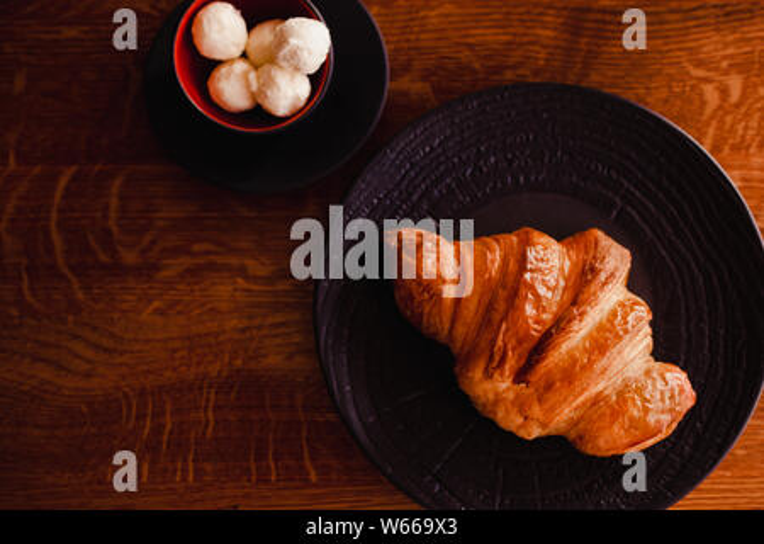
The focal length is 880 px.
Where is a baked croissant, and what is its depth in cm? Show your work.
Location: (545, 337)
Edges: (386, 235), (678, 422)
Apparent size = sqrt((678 - 386)^2 + (422 - 235)^2) = 347 px
True size: about 15.5 cm
Depth = focal length * true size / apparent size = 880 * 15.5 / 347 = 39.3 cm
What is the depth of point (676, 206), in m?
0.43
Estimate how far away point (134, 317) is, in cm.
44.4
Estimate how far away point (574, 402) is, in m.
0.39
